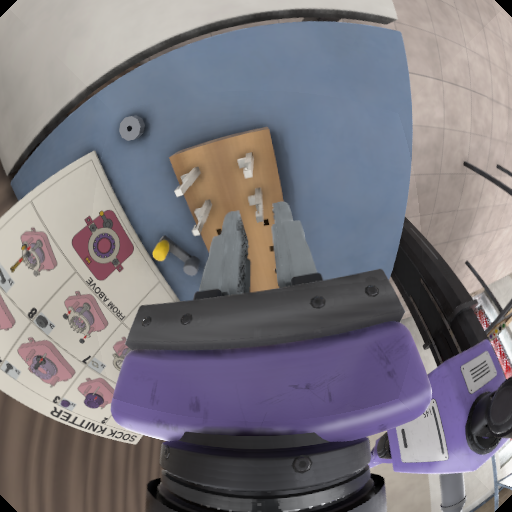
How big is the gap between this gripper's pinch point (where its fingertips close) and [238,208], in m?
0.067

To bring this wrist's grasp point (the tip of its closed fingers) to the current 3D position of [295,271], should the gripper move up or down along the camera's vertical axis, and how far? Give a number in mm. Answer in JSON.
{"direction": "down", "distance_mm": 30}

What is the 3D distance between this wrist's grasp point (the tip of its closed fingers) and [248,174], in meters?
0.036

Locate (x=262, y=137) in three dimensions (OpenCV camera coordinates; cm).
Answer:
(0.6, -10.4, 16.5)

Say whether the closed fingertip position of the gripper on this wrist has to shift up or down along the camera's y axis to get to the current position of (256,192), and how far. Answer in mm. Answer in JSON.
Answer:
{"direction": "up", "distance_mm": 35}

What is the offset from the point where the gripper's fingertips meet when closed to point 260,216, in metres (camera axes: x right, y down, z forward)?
(0.001, -0.006, 0.003)

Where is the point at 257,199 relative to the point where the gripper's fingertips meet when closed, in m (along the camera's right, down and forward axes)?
(-0.001, -0.025, 0.025)

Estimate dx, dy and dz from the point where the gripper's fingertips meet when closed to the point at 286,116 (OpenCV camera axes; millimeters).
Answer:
(27, -112, 21)

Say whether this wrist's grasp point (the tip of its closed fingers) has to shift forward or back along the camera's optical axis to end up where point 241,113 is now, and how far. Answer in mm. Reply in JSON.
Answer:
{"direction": "forward", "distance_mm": 19}

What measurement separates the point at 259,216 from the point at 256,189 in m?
0.053

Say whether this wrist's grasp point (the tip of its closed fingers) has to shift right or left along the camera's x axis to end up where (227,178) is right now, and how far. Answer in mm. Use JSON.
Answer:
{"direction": "left", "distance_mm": 30}

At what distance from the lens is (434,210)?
1.065m

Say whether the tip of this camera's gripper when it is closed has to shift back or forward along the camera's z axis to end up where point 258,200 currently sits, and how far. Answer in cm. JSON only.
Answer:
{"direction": "forward", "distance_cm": 2.2}

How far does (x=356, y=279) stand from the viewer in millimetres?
63

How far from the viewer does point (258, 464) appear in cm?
2.5

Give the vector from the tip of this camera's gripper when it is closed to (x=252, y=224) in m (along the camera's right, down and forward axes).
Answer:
(-0.006, -0.010, 0.071)

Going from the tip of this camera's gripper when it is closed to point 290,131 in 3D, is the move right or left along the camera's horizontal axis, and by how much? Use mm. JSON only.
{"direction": "right", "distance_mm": 31}

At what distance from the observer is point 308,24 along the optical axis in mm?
106
